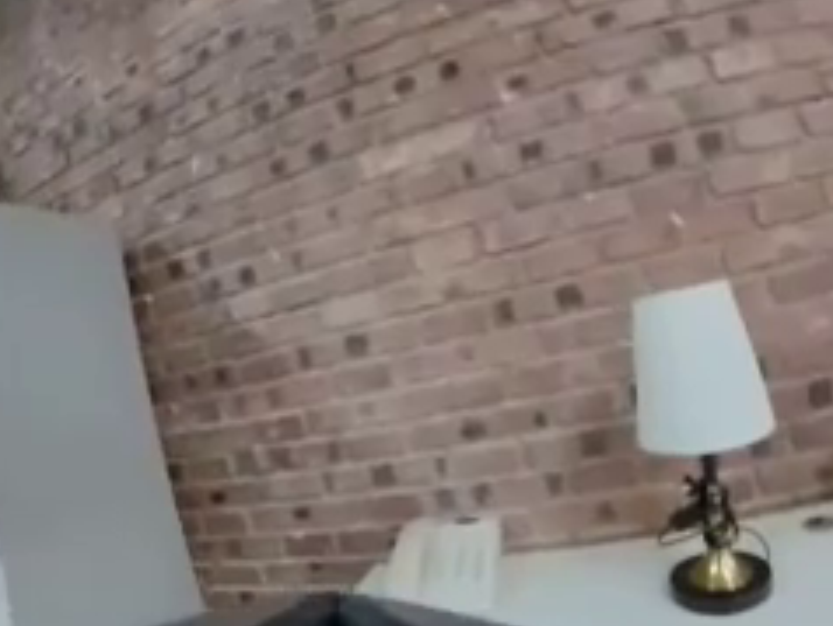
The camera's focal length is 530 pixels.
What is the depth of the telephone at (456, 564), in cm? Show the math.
True size ≈ 16.3 cm
Edge pixels: (386, 564), (495, 564)
Apparent size = 495 − 386 = 109 px
Depth = focal length × true size / apparent size = 530 × 16.3 / 109 = 79.3 cm
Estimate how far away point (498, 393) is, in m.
0.839
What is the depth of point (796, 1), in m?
0.625
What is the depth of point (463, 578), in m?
0.719
